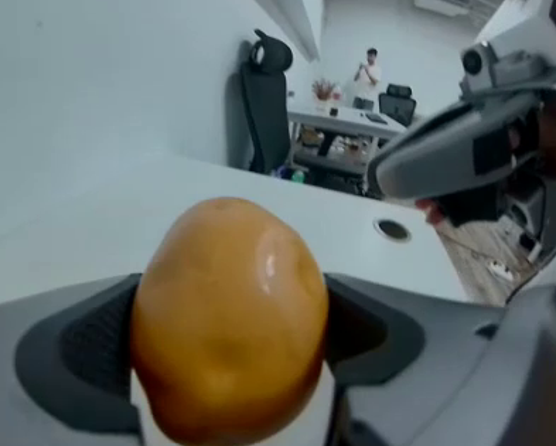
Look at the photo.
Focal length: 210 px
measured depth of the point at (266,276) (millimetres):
76
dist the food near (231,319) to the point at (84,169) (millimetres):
374
